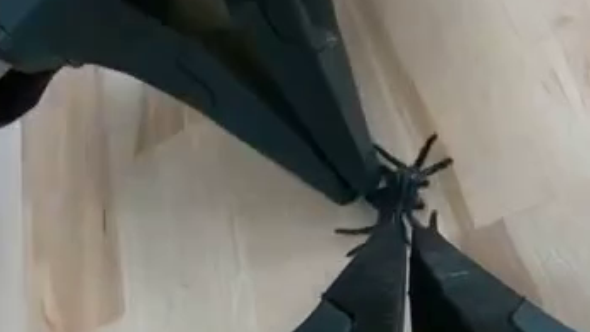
- Say how far the surface at (55, 297) is from the surface at (133, 205).
- 3.9 cm
- Which is at less depth: the surface at (497, 244) or the surface at (55, 297)?
- the surface at (497, 244)
- Depth check: is the surface at (215, 38) in front of the surface at (133, 205) from the camera's point of view?
- yes
- What is the Euclidean distance between the surface at (459, 240) and the surface at (215, 38)?
- 7.0 cm
- camera to the surface at (459, 240) distance pls
- 12.0 cm
- Is it the surface at (561, 140) or the surface at (284, 329) that's closer to the camera?
- the surface at (561, 140)
- How far are the surface at (561, 140) and the surface at (497, 244) from each other?
- 2.7 cm
